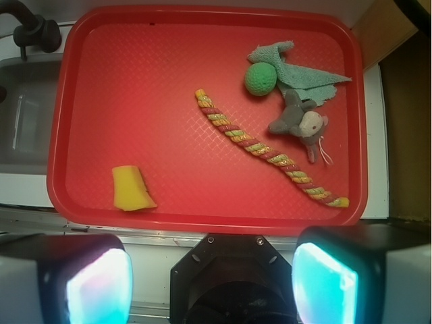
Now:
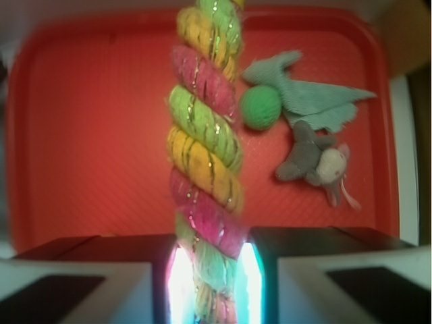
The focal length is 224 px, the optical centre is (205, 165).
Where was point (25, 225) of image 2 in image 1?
[63, 157]
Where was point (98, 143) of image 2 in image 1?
[133, 98]
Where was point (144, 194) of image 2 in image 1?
[165, 140]
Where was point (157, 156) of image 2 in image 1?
[178, 111]
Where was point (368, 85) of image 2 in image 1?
[346, 73]
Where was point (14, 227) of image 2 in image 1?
[53, 158]
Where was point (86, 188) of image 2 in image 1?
[119, 132]
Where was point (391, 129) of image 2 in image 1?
[363, 106]
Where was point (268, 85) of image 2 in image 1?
[268, 62]
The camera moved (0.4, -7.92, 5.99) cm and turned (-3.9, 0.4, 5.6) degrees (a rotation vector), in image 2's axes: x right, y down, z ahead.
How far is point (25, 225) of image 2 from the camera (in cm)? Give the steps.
Same point in image 1: (63, 157)
Lens distortion: too large to triangulate
Depth ≈ 23.7 cm
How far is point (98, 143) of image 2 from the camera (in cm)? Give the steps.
Same point in image 1: (133, 98)
Lens distortion: small
Without the rotation = (133, 98) rotated by (3.9, -0.4, -5.6) degrees = (123, 89)
Shift in y = 89 − 143 = -54 px
Pixels from centre = 89 − 165 = -76 px
Depth = (focal length × move down − pixels from centre × move ahead) ÷ shift = (224 × (-7.92) − (-76) × 5.99) ÷ (-54) = (-1774.08 − (-455.24)) ÷ (-54) = -1318.84 ÷ (-54) = 24.4 cm
